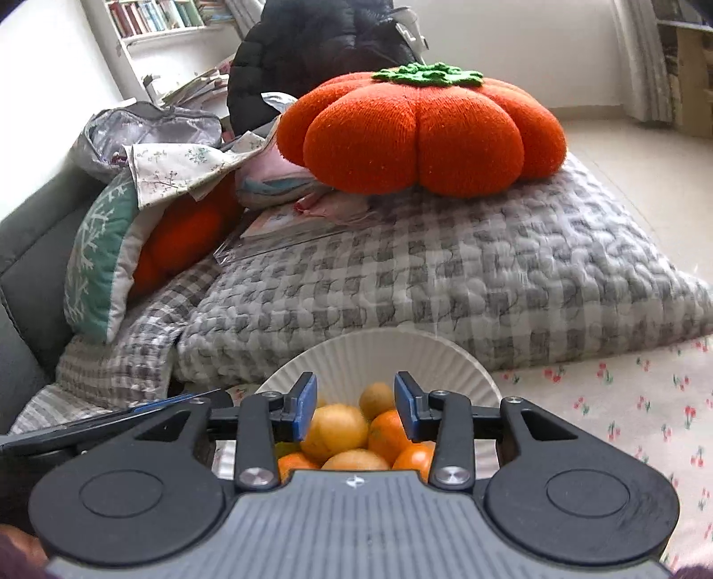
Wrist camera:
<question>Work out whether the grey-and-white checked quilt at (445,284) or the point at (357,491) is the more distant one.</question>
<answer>the grey-and-white checked quilt at (445,284)</answer>
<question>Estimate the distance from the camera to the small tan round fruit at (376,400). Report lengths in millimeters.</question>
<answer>228 mm</answer>
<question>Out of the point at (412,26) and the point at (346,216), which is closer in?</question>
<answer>the point at (346,216)</answer>
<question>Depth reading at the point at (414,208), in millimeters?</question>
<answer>350 mm</answer>
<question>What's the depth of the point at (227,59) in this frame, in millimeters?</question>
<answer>1523 mm</answer>
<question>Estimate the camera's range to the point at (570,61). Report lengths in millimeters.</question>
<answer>1244 mm</answer>
